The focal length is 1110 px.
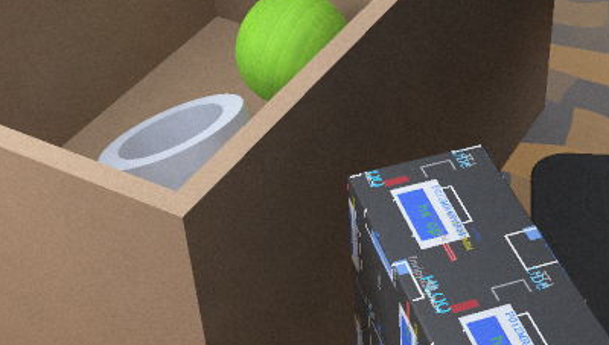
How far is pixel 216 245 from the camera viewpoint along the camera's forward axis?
454 mm

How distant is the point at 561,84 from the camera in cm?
83.8

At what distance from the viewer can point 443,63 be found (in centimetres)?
61.1

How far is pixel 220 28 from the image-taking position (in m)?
0.920

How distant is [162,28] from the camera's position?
873 mm

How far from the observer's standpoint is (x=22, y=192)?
478mm

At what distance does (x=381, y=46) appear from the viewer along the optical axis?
1.748 feet
